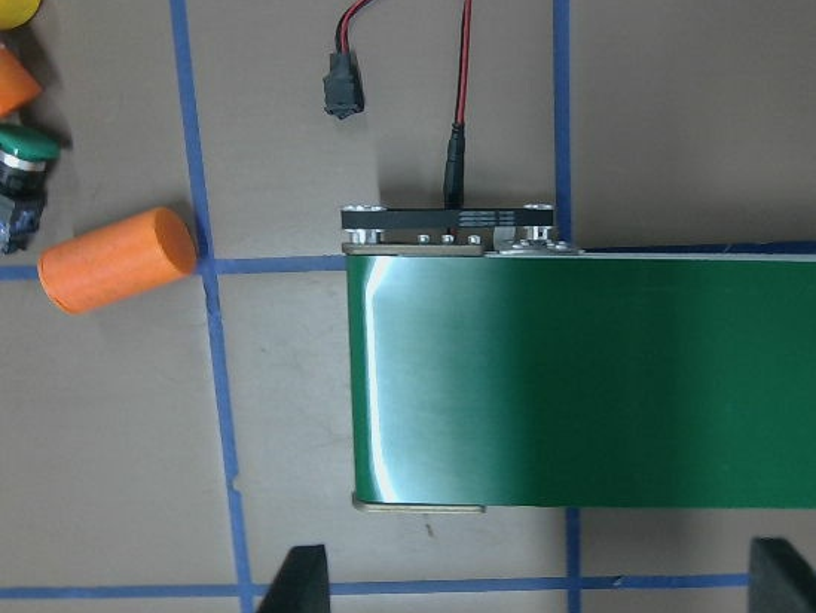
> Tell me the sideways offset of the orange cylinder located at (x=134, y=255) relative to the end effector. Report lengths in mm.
226 mm left
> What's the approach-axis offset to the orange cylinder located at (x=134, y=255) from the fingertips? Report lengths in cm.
26.8 cm
